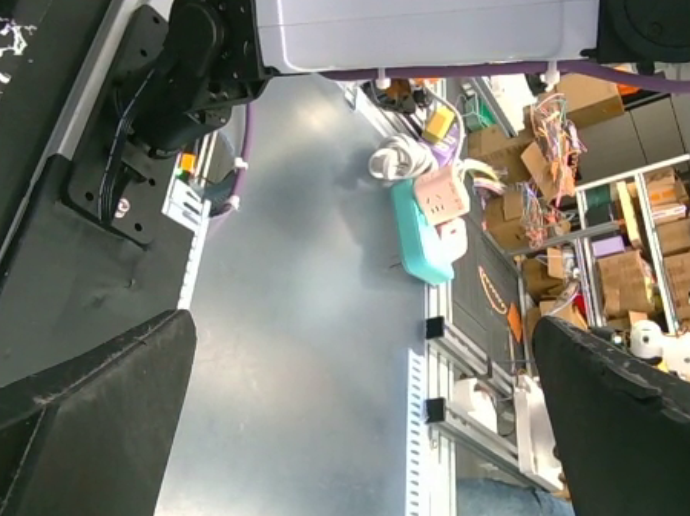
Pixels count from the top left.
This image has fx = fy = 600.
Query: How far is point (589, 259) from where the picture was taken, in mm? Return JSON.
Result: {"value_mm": 3746}
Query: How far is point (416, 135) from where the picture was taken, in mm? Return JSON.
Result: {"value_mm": 923}
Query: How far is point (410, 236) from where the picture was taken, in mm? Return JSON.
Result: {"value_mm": 754}
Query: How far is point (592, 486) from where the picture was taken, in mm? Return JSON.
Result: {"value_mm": 110}
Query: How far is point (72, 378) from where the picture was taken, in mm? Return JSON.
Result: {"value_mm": 99}
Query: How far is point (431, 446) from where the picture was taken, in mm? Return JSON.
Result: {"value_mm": 711}
